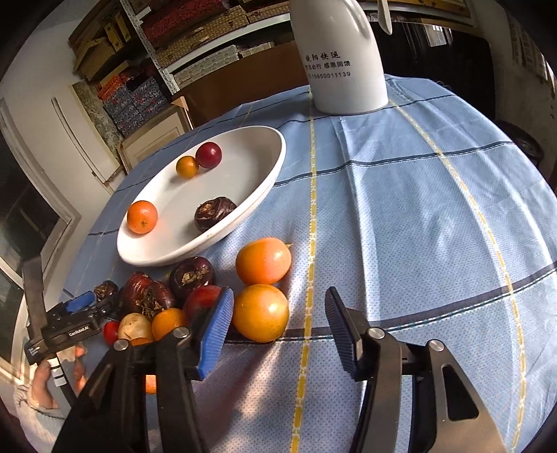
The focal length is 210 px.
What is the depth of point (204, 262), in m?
0.176
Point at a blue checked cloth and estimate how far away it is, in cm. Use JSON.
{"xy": [436, 235], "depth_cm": 13.2}
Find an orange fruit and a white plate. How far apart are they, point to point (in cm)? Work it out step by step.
Orange fruit: at (265, 260), depth ≈ 14.1 cm
White plate: at (254, 151), depth ≈ 28.2 cm
Difference in the image plane ≈ 13.8 cm
Depth difference = 28.2 − 14.1 = 14.1 cm
Total distance = √(difference in the image plane² + depth difference²) = √(13.8² + 14.1²) = 19.7 cm
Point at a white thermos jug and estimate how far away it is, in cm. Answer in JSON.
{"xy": [343, 93], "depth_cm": 27.1}
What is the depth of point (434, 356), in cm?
5.3
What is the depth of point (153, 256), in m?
0.214
